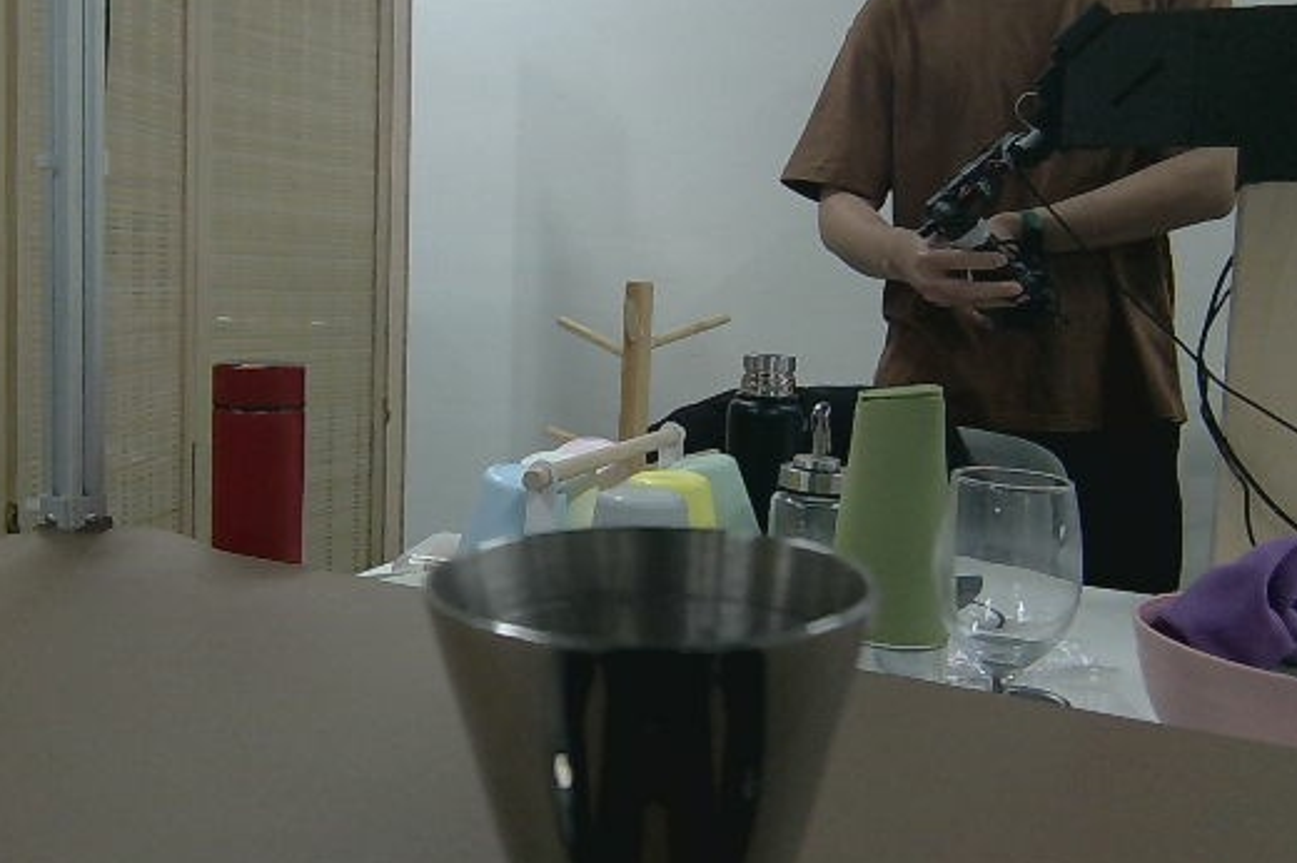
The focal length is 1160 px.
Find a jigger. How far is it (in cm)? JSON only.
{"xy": [654, 674], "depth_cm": 14.6}
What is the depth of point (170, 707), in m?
0.499
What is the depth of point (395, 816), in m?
0.409
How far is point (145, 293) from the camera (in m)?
1.539
